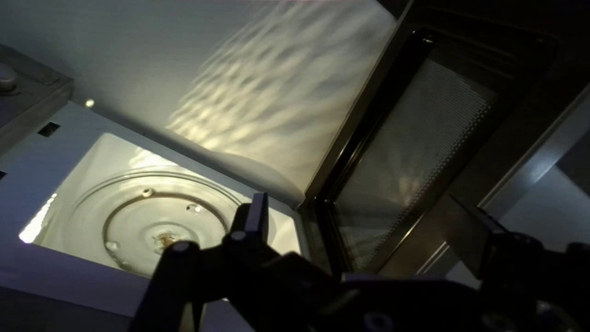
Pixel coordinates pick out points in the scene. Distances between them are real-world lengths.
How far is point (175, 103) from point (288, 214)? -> 230 mm.
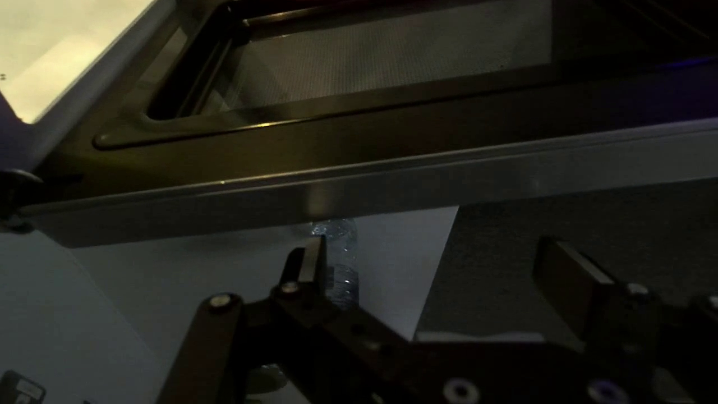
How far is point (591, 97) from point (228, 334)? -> 142 mm.
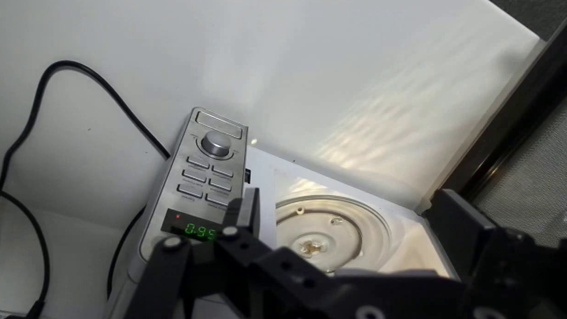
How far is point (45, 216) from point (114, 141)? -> 204 mm.
